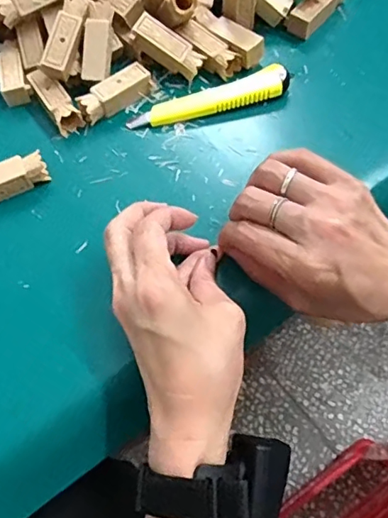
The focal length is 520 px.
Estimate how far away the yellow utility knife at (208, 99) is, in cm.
41.6
